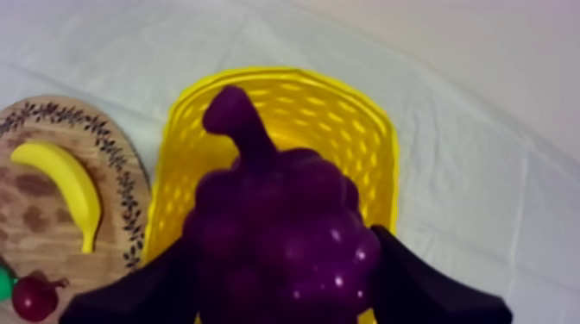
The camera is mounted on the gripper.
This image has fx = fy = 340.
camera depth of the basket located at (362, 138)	0.286 m.
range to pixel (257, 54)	0.368 m.
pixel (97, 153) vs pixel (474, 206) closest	Pixel (97, 153).
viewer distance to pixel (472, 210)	0.376 m.
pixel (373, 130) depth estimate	0.274 m.
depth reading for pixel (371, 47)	0.399 m.
